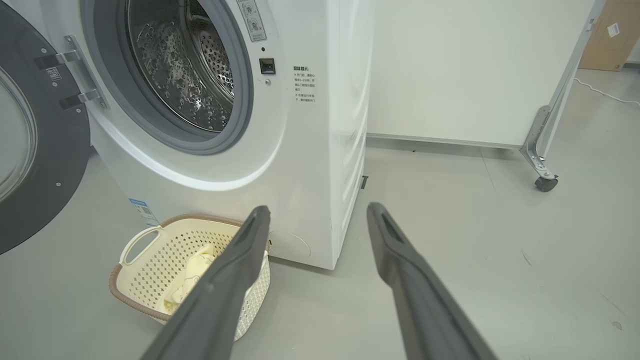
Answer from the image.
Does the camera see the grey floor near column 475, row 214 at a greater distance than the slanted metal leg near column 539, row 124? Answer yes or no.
No

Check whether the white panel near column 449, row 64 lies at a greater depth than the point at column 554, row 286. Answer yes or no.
Yes

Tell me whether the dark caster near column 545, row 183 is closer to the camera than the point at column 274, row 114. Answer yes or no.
No

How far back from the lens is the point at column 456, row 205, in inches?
31

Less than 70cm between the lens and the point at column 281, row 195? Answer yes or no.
Yes

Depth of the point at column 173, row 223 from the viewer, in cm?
58

